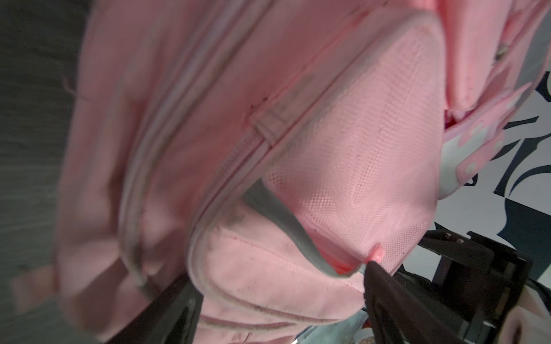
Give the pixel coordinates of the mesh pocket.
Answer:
(357, 149)

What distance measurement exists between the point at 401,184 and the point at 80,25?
18.6 centimetres

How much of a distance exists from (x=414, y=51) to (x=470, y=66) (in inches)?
2.38

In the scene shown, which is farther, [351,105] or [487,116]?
[487,116]

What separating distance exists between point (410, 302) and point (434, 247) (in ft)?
0.611

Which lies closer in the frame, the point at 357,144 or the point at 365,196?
the point at 357,144

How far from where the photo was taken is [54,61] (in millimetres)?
85

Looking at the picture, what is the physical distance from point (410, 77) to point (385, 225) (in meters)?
0.102

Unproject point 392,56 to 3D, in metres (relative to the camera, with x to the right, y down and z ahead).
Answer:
(0.038, -0.034, 0.066)

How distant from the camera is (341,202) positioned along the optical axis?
0.333ft

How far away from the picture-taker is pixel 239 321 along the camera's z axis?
110mm

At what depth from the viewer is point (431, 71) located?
81mm

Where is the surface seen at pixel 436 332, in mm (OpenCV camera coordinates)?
(46, 47, 57)

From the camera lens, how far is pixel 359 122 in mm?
78

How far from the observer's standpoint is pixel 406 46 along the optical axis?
6.7 cm

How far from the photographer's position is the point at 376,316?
0.082 m

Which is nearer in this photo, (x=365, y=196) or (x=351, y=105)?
(x=351, y=105)

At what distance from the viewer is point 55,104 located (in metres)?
0.089
